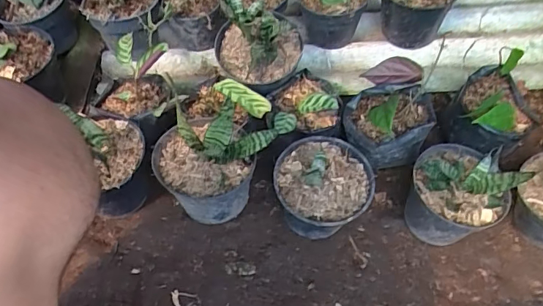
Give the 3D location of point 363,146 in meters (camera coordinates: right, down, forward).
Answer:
(0.127, -0.010, 0.612)

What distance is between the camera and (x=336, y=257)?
602mm

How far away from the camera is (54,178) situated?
18.7 cm

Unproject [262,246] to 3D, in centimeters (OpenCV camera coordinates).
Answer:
(-1.3, 12.8, 61.0)

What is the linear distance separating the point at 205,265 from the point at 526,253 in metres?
0.438

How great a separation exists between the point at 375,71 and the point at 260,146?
229 mm

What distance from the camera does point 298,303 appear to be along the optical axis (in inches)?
22.53

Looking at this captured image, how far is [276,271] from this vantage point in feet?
1.946

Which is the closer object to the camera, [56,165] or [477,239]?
[56,165]

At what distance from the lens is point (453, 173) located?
0.537 meters

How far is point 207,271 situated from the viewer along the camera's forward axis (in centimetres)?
59.6

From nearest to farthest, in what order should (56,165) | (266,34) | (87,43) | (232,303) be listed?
(56,165), (232,303), (266,34), (87,43)

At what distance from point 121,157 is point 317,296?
0.310 m

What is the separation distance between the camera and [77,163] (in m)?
0.207

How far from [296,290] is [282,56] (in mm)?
330

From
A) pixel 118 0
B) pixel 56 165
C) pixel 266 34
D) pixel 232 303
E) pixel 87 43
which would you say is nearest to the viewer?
pixel 56 165

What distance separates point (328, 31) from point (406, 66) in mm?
156

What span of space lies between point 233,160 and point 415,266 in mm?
284

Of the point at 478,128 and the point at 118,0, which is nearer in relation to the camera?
the point at 478,128

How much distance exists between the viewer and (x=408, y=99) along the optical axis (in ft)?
2.074

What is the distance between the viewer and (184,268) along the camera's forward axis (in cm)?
59.4

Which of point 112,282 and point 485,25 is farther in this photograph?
point 485,25

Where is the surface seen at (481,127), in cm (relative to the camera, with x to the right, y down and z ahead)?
(29.1, -3.5, 61.5)
